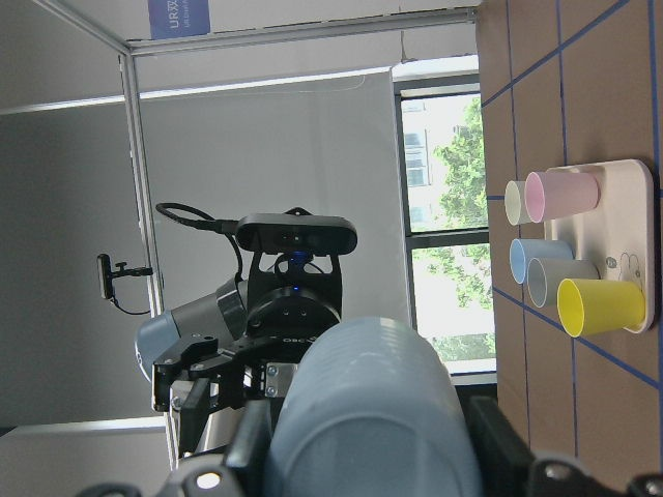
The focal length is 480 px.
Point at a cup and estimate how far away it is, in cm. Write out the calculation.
Location: (593, 305)
Edge pixels: (601, 280), (601, 331)
Apparent size = 331 - 280 = 51 px
Real size: about 6.6 cm
Distance from the camera = focal length * real size / apparent size = 480 * 6.6 / 51 = 62.1 cm
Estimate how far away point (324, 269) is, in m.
0.34
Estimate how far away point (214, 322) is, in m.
0.44
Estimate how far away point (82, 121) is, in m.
2.19
